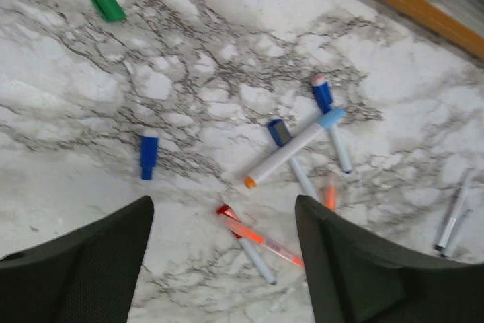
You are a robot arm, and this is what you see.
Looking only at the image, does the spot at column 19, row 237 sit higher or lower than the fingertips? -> In the image, the spot at column 19, row 237 appears lower than the fingertips.
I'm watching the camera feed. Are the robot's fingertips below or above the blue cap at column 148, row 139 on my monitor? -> The robot's fingertips appear below the blue cap at column 148, row 139 in the 2D image.
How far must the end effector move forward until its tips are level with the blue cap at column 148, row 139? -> 77 millimeters in the pointing direction.
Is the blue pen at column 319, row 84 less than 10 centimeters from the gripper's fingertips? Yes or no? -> no
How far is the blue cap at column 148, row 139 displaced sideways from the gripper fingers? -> 60 millimeters left, roughly.
